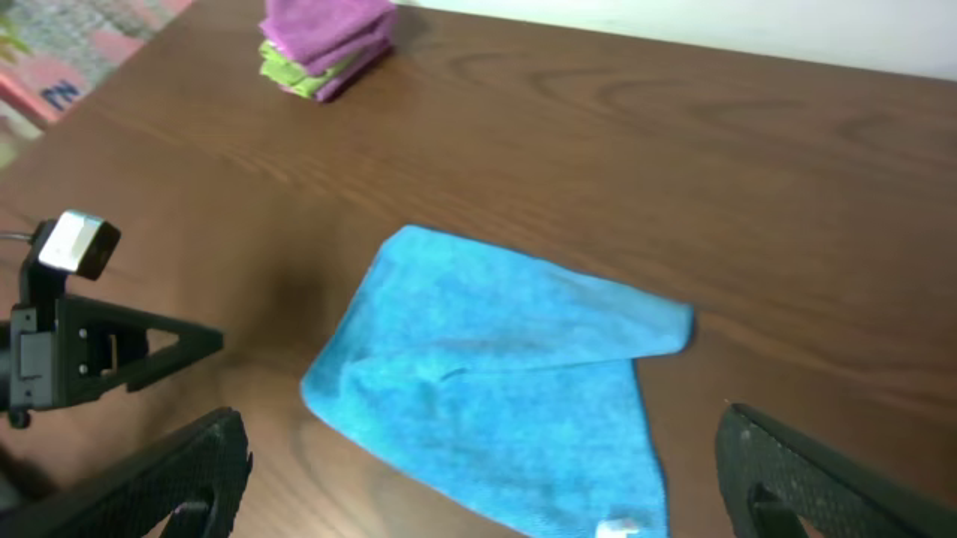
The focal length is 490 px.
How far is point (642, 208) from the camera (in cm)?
46.4
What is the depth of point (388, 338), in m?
0.45
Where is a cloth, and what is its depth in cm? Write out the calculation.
Pixel: (470, 375)
Endpoints: (334, 336), (648, 431)
Size in the image = √((648 - 334)² + (431 - 336)²) = 328 px
Real size ≈ 28.7 cm
Depth = focal length · real size / size in the image = 490 · 28.7 / 328 = 42.9 cm
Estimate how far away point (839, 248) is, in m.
0.41
